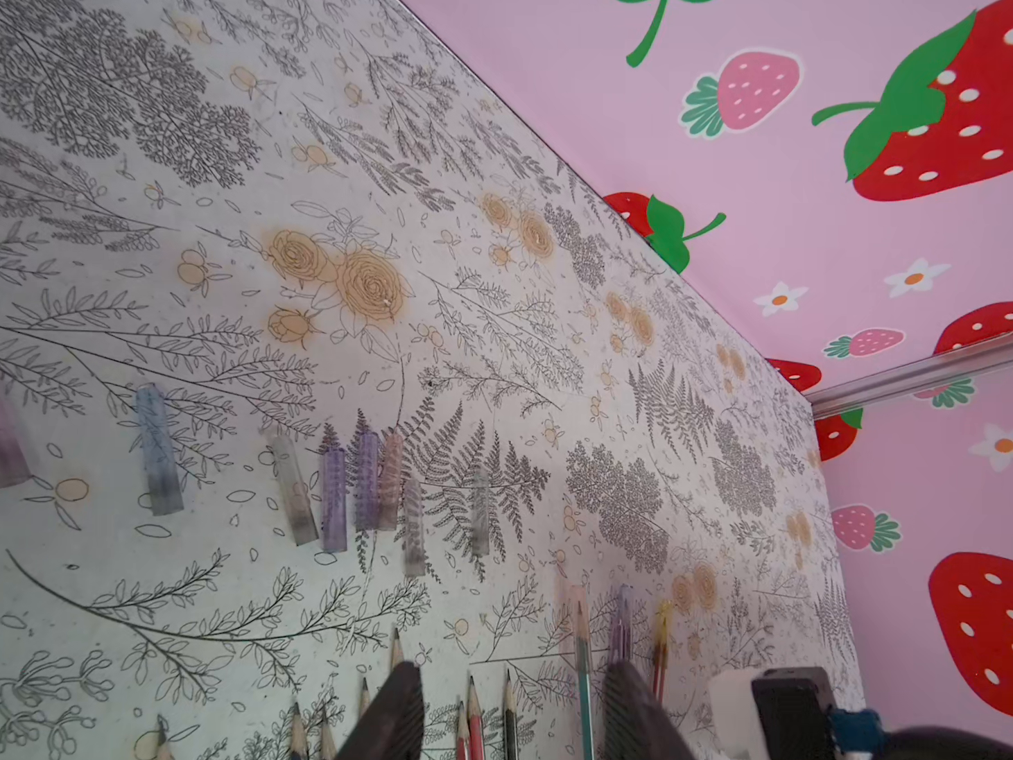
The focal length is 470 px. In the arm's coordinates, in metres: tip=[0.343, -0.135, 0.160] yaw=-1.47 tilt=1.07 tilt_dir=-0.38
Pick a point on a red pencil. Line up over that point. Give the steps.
Red pencil: at (473, 702)
Going straight down, the gripper lands at: (294, 656)
Offset right in the image ≈ 0.092 m
Offset up in the image ≈ -0.022 m
Image right, in the arm's axes = (cos(yaw), sin(yaw)) = (cos(-1.47), sin(-1.47)) = (0.101, -0.995)
Image up, in the arm's axes = (-sin(yaw), cos(yaw)) = (0.995, 0.101)
Move = offset right × image right + offset up × image up = 0.092 × (0.101, -0.995) + (-0.022) × (0.995, 0.101) = (-0.013, -0.094) m
Target = tip + move = (0.343, -0.135) + (-0.013, -0.094) = (0.330, -0.229) m
Distance to move = √((-0.013)² + (-0.094)²) = 0.095 m
Lined up already (within 0.02 m)? 0.095 ≥ 0.02, so no
